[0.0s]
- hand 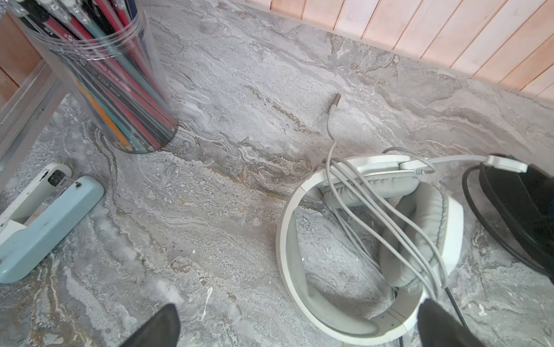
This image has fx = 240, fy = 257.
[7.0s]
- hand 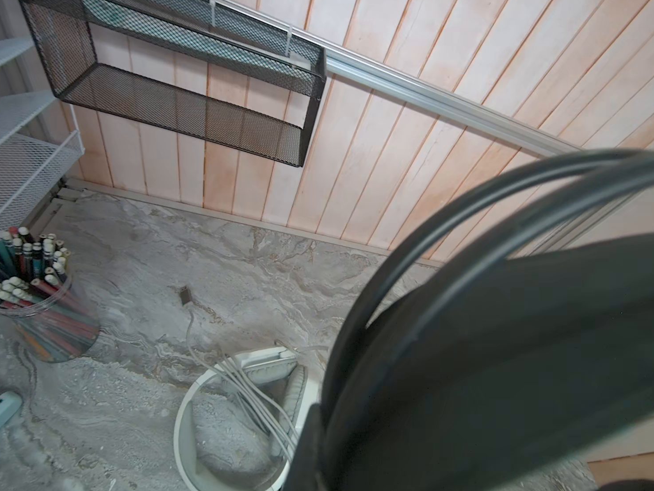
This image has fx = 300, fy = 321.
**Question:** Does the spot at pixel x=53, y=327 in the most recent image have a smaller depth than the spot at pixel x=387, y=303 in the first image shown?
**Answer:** no

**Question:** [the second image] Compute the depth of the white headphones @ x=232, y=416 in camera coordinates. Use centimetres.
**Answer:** 46.4 cm

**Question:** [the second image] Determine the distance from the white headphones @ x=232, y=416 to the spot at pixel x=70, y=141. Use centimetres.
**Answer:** 46.4 cm

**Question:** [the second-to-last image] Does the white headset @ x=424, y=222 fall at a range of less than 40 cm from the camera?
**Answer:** yes

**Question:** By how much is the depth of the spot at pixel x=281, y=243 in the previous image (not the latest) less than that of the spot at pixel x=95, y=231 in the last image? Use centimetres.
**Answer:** 32.7 cm

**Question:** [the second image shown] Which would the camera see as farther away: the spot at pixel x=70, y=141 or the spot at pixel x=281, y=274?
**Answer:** the spot at pixel x=281, y=274

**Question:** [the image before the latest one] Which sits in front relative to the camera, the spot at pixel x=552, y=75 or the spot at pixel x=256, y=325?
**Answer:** the spot at pixel x=256, y=325

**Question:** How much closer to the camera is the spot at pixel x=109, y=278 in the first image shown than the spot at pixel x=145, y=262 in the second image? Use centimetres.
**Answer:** 30.7 cm

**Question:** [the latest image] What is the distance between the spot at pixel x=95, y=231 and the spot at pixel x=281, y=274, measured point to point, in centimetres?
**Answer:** 35.9 cm

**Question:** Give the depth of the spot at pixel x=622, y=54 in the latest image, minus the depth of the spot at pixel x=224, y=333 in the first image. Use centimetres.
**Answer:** 24.5 cm

